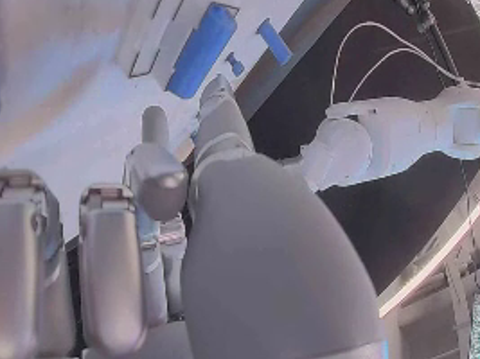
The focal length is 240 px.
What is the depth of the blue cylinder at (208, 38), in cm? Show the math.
Physical size: about 6.2 cm
Opposite edges: (176, 93), (228, 7)
Size in pixels = sqrt((228 - 176)^2 + (93 - 7)^2) = 100 px
Distance from the camera = focal length * physical size / size in pixels = 240 * 6.2 / 100 = 14.9 cm
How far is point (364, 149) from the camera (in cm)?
32.4
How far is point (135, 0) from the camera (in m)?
0.117
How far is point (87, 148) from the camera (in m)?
0.192
